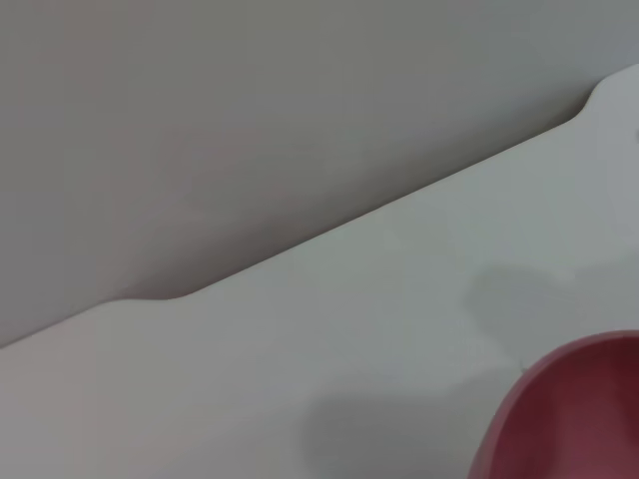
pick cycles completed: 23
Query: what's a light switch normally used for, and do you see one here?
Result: It's for turning lights on and off, but I don't see one here.
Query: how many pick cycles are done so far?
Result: 23 pick cycles
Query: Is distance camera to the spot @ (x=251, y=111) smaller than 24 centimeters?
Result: no
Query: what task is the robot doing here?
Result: can't tell from this view
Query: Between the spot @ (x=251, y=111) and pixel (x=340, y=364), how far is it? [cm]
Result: 15.6 centimeters
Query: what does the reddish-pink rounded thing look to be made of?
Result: smooth plastic, by the look of it
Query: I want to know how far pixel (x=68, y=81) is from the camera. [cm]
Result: 29.0 centimeters
